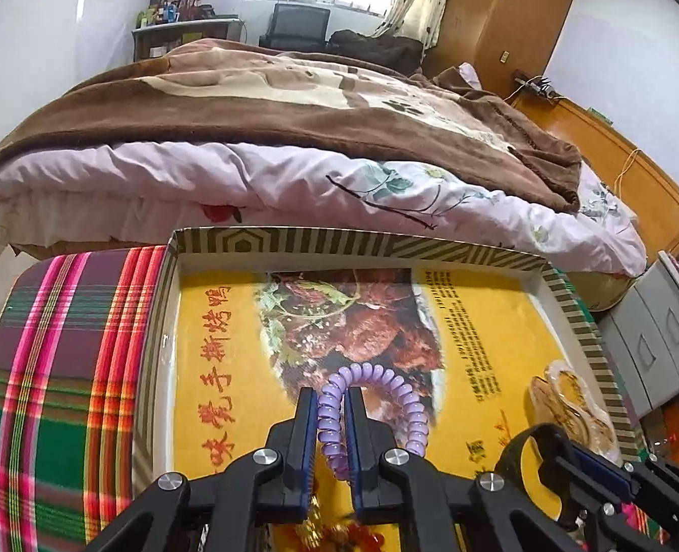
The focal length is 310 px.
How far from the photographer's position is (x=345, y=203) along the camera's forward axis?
45.9cm

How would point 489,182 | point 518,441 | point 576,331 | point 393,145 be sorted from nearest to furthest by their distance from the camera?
point 518,441 → point 576,331 → point 393,145 → point 489,182

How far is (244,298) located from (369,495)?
14.9 centimetres

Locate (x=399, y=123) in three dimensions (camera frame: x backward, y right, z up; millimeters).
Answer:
(-714, 153, 393)

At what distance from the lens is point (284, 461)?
2.86 inches

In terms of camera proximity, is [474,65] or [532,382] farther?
[474,65]

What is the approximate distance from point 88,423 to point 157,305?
7.9 cm

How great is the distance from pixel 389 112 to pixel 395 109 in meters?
0.126

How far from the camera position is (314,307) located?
0.195 metres

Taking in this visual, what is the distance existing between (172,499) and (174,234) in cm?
15.4

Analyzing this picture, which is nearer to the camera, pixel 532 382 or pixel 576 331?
pixel 532 382

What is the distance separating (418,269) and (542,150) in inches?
49.24

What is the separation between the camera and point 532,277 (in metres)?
0.273

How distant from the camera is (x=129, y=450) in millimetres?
111

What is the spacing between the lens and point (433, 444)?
0.147 metres

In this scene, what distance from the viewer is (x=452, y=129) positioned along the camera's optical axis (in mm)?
861

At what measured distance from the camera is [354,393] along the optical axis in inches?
4.39

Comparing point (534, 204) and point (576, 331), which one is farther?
point (534, 204)

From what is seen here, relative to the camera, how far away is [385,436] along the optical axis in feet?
0.279

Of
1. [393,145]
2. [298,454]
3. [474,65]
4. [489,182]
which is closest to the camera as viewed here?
[298,454]

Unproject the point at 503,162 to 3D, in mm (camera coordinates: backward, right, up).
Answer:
(-785, 483, 351)

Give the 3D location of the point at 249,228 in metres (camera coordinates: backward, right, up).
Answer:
(-0.188, -0.056, 0.031)

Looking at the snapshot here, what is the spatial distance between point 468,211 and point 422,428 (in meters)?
0.458
